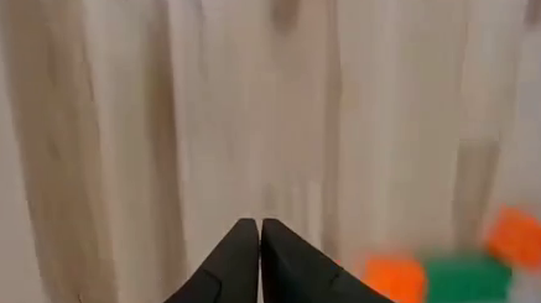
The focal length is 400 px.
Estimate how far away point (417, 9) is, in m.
0.24
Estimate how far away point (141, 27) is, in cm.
21.5
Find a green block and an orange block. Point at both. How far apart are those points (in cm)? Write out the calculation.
Green block: pixel (467, 282), depth ≈ 26.7 cm
Orange block: pixel (395, 280), depth ≈ 26.0 cm
Offset across the image ≈ 5.2 cm
Depth offset = 26.7 − 26.0 = 0.7 cm
Straight-line distance = √(offset across the image² + depth offset²) = √(5.2² + 0.7²) = 5.2 cm
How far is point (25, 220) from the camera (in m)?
0.23
